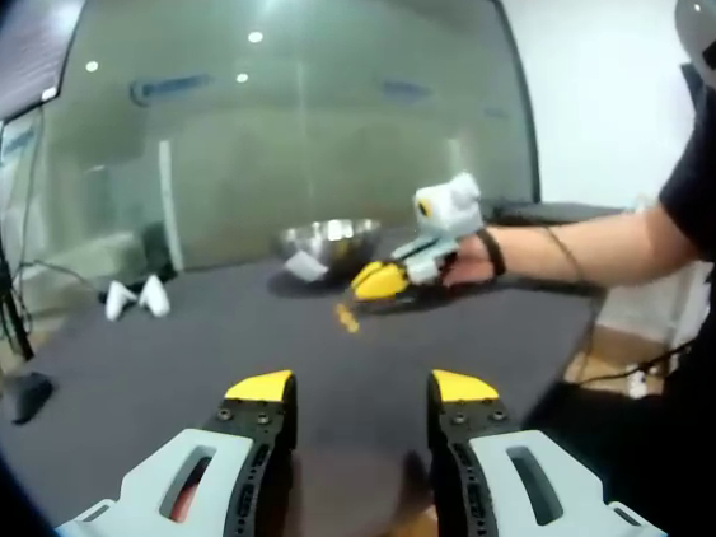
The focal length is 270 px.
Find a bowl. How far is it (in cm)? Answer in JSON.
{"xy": [330, 241], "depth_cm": 38.9}
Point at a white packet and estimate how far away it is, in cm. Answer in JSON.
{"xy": [307, 267], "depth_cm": 41.2}
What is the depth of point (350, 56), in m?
0.77
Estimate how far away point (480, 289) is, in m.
0.37
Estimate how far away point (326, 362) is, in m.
0.24
